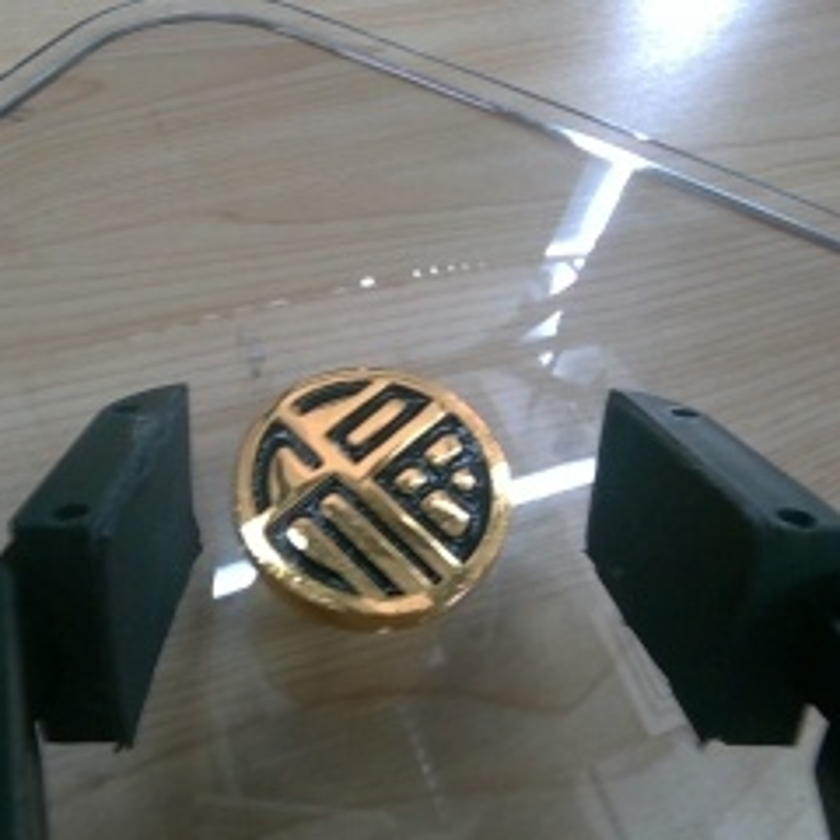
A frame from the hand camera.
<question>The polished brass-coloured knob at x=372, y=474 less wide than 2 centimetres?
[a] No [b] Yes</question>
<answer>[a] No</answer>
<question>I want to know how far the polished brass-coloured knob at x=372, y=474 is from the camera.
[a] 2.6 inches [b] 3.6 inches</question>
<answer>[b] 3.6 inches</answer>
